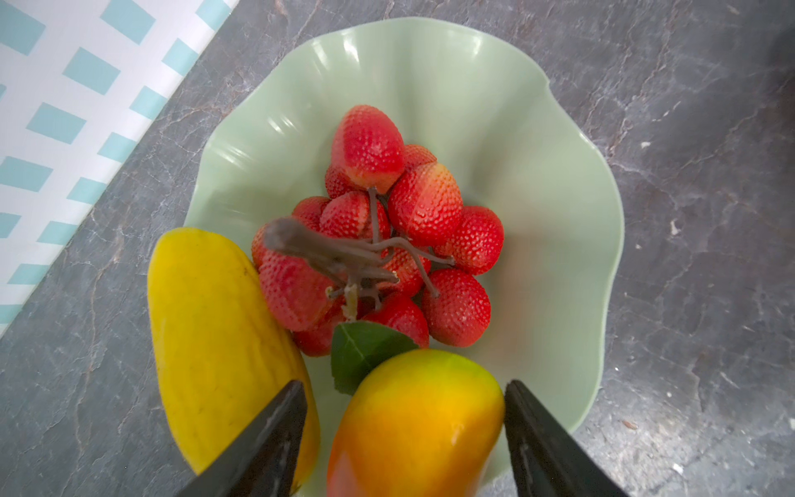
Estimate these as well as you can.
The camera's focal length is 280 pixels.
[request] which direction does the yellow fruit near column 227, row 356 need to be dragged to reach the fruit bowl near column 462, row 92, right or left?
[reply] Right
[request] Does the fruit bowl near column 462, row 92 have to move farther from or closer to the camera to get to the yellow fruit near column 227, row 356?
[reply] Closer
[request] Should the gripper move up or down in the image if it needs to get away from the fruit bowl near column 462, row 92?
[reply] Down
